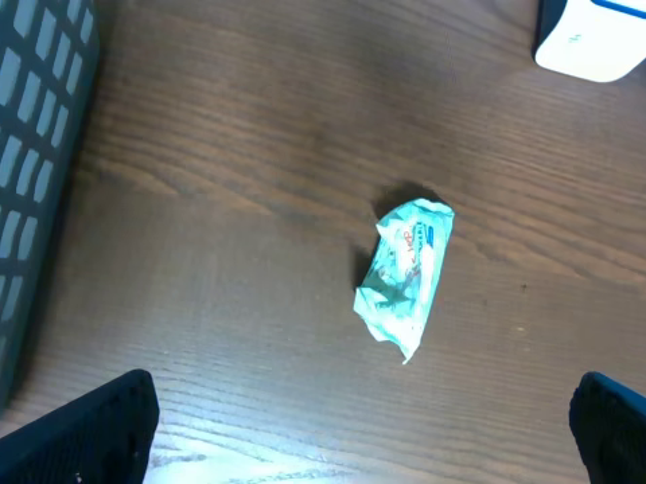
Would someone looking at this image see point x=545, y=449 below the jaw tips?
Yes.

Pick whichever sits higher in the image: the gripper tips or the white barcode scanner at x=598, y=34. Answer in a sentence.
The white barcode scanner at x=598, y=34 is higher in the image.

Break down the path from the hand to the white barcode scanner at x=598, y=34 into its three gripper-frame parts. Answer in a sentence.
It needs 7.7 inches to the right, 2.8 inches up and 12.8 inches forward.

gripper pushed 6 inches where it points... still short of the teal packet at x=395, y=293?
yes

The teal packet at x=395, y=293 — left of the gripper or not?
no

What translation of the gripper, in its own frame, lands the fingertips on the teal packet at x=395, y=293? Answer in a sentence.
Shift 1.0 inches to the right, 4.0 inches down and 7.8 inches forward.

